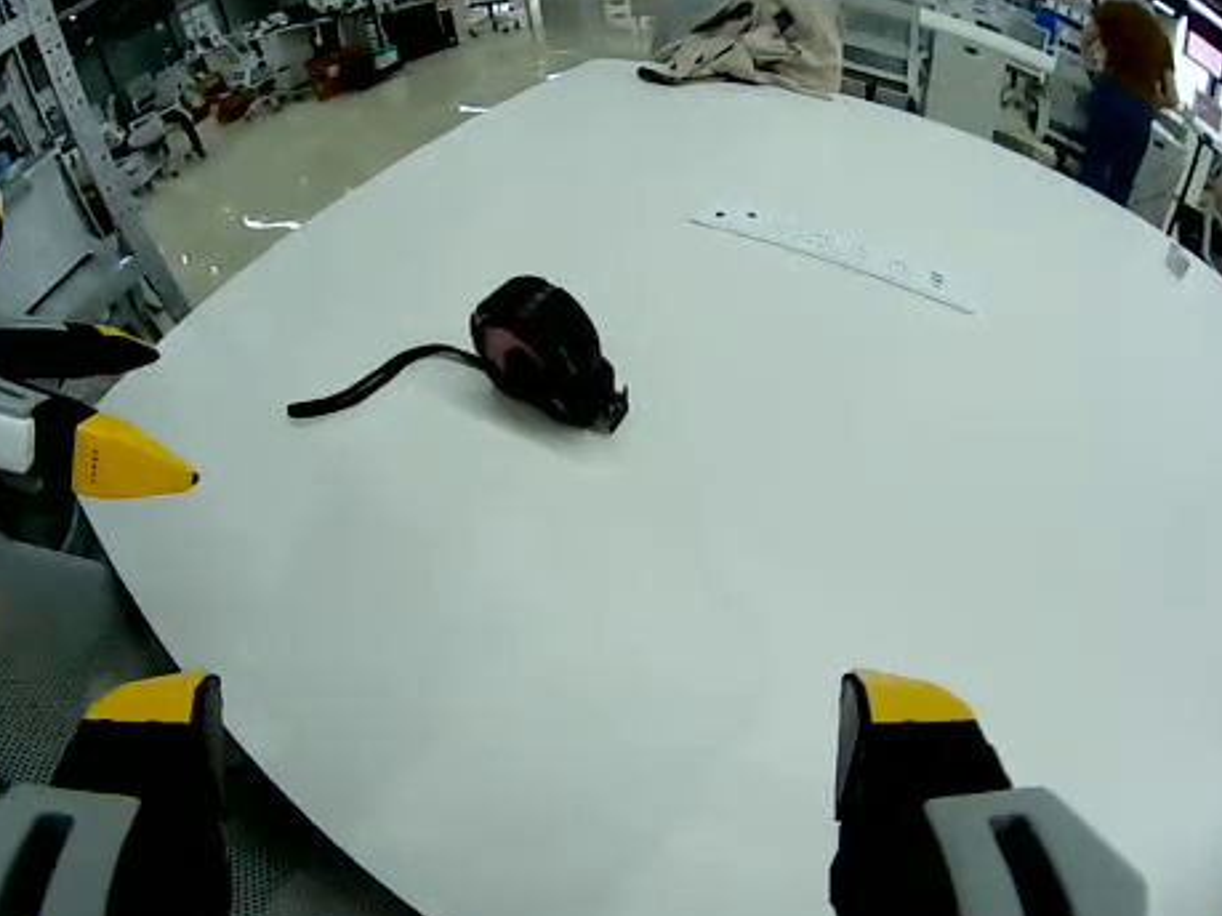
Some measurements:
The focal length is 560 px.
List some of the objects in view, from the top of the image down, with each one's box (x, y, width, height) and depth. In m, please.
- white office chair: [237, 45, 51, 77]; 4.175 m
- white office chair: [104, 112, 82, 77]; 3.382 m
- white ruler: [690, 202, 287, 112]; 0.517 m
- black tape measure: [288, 277, 340, 154]; 0.332 m

